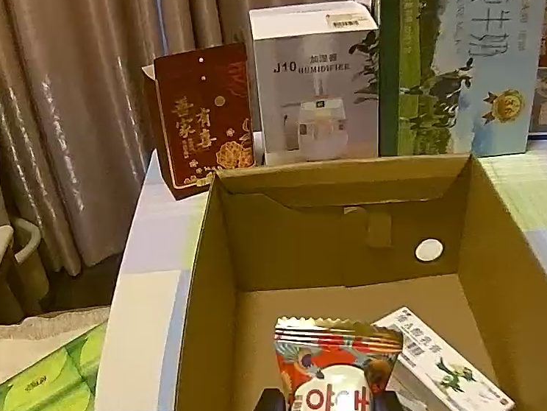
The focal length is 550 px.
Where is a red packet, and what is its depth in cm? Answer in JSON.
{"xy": [197, 92], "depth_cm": 56.3}
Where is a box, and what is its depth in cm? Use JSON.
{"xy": [458, 3], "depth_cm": 53.7}
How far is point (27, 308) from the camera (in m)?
1.351
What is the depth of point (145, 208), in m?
0.618
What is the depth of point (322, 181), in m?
0.433
